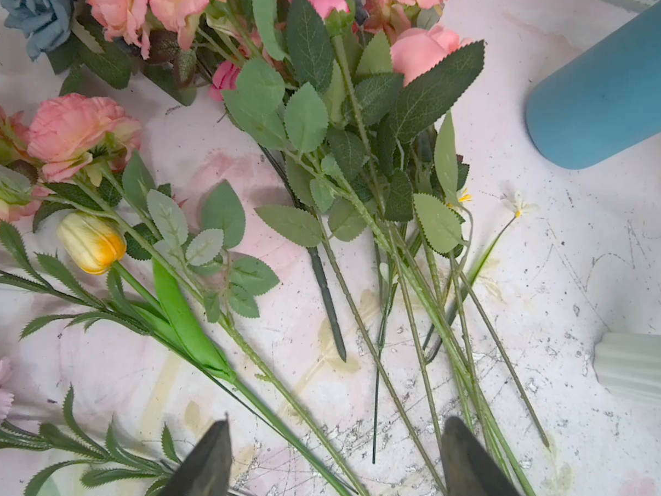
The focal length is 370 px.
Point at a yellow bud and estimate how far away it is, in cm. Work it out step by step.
Position in the image: (94, 243)
Opposite edges: (68, 214), (113, 264)
Apparent size = √((113 - 68)² + (264 - 214)²) = 67 px
Actual size ≈ 4.3 cm
Depth = focal length × actual size / apparent size = 370 × 4.3 / 67 = 23.7 cm
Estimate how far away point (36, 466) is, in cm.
24.7
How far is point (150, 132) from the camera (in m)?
0.301
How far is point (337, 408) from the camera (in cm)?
30.1
